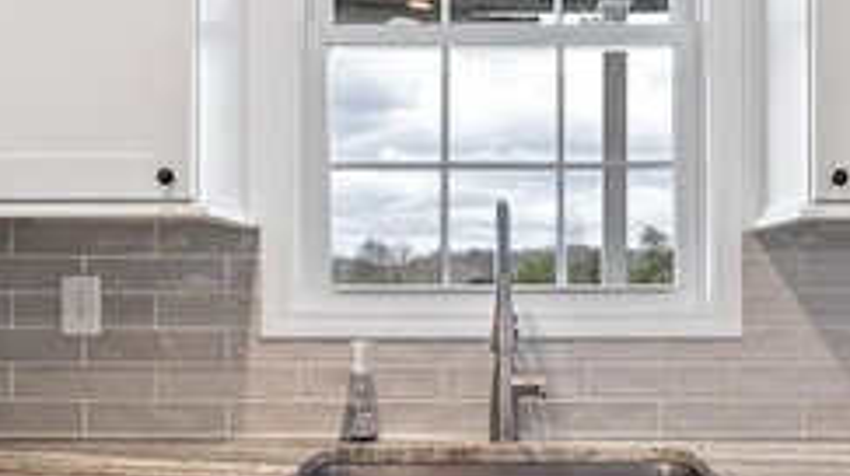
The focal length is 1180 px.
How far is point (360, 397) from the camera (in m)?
2.289
